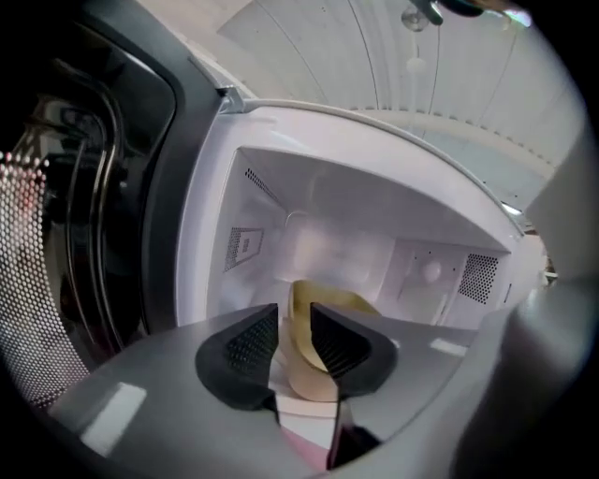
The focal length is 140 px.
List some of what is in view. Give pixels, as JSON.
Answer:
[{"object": "yellow container", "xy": [303, 313]}]

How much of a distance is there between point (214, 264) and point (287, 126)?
0.09 meters

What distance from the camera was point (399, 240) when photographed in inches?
11.80

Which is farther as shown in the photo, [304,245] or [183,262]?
[304,245]

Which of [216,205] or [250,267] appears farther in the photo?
[250,267]

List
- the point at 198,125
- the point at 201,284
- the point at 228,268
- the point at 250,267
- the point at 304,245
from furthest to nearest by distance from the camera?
1. the point at 304,245
2. the point at 250,267
3. the point at 228,268
4. the point at 201,284
5. the point at 198,125

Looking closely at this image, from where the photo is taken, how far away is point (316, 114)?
66mm

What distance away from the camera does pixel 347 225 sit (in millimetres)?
335

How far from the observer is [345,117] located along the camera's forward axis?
0.06m

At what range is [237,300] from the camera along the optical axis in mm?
163

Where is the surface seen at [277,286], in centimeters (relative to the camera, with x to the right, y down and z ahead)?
(-4.2, 11.0, 30.4)

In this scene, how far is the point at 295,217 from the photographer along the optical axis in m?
0.33

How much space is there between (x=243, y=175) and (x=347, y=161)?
65 mm

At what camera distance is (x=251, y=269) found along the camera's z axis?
9.31 inches

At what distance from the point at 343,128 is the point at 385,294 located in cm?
35.9

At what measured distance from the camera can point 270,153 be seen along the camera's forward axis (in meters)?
0.07

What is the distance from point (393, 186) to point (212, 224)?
10.8 centimetres

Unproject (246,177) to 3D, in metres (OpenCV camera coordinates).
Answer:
(-0.035, -0.042, 0.092)
